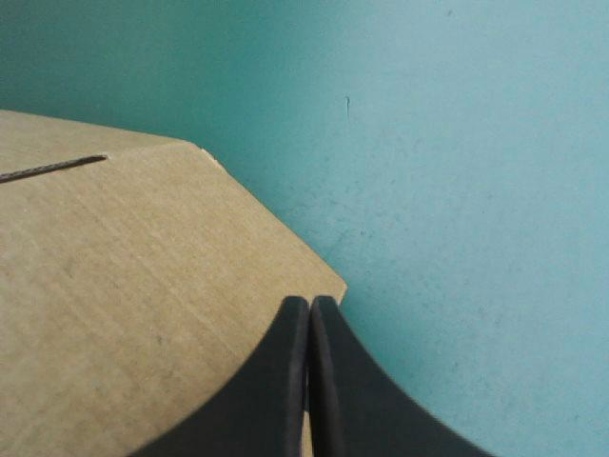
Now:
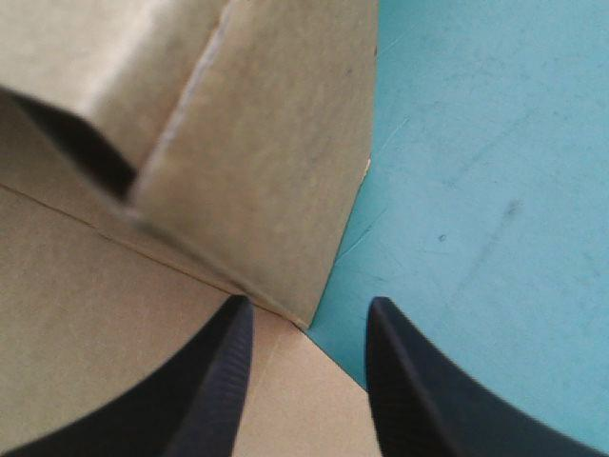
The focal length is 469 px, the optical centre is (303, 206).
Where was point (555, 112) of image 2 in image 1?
[357, 236]
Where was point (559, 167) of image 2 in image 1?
[366, 285]
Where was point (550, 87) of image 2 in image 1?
[351, 212]
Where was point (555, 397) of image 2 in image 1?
out of view
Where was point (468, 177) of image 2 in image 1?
hidden
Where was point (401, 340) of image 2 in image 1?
on the gripper
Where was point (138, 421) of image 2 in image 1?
on the gripper
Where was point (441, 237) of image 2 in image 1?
hidden
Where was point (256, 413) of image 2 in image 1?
out of view
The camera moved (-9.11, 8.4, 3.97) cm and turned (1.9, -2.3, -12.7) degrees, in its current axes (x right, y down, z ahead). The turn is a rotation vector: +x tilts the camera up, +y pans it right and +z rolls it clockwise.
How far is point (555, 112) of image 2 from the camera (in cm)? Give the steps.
In image 1: (357, 236)
Lens distortion: small
Without the rotation = (357, 236) rotated by (-1.9, 2.3, 12.7) degrees = (366, 265)
Disparity in x = 366 - 555 = -189 px
Pixels from centre = 366 - 303 = 63 px
Depth = (focal length * move right - pixels from centre * move ahead) / disparity = (469 * (-9.11) - 63 * 3.97) / (-189) = (-4272.59 - 250.11) / (-189) = -4522.7 / (-189) = 23.9 cm
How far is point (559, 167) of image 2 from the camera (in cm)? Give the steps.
In image 1: (366, 285)
Lens distortion: small
Without the rotation = (366, 285) rotated by (-1.9, 2.3, 12.7) degrees = (365, 316)
Disparity in x = 365 - 559 = -194 px
Pixels from centre = 365 - 303 = 62 px
Depth = (focal length * move right - pixels from centre * move ahead) / disparity = (469 * (-9.11) - 62 * 3.97) / (-194) = (-4272.59 - 246.14) / (-194) = -4518.73 / (-194) = 23.3 cm
